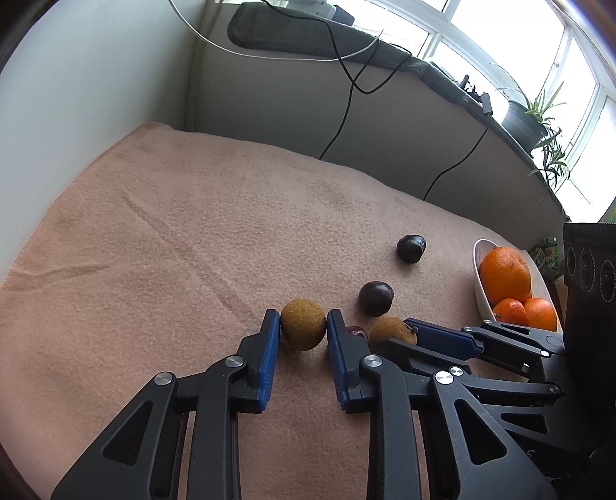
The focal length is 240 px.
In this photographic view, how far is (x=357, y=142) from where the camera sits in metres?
0.38

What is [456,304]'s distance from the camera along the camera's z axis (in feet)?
0.63

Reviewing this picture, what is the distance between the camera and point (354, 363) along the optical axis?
7.9 cm

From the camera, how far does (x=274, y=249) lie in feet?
0.54

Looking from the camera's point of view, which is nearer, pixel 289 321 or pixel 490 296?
pixel 289 321

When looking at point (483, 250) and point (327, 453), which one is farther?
point (483, 250)

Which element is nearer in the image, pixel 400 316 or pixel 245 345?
pixel 245 345

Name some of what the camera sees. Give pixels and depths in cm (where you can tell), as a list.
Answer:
- brown-yellow round fruit (303,324): 11.6 cm
- potted plant (528,119)
- pink blanket (173,231): 14.6 cm

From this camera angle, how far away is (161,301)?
115mm

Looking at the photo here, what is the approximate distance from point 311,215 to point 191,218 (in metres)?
0.10

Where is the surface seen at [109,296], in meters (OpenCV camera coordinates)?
(-0.114, 0.024, 0.102)

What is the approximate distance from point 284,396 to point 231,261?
0.09 m

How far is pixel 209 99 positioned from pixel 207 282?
1.177 ft

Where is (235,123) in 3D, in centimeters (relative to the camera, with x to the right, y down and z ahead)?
(-11.9, -23.2, 35.7)

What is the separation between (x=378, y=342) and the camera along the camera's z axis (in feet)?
0.42

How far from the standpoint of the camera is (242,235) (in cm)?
16.4

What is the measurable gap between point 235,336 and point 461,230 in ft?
1.09

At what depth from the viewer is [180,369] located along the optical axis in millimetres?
97
